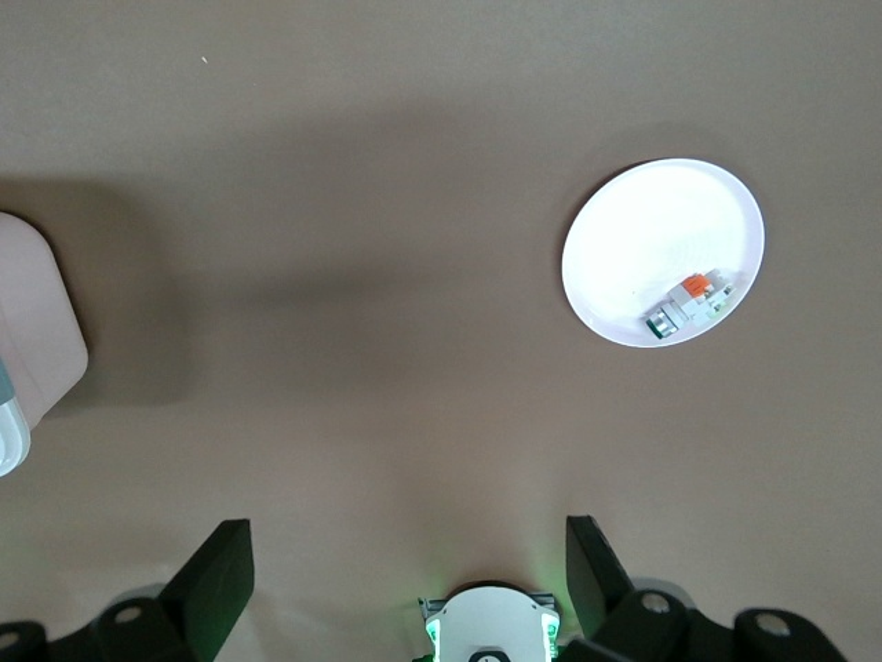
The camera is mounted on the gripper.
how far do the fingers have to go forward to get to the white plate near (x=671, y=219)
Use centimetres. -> 34.3
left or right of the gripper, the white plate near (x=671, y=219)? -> right
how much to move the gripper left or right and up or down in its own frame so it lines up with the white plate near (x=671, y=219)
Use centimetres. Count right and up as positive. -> 22.5, 12.6
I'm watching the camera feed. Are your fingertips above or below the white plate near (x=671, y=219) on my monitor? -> below
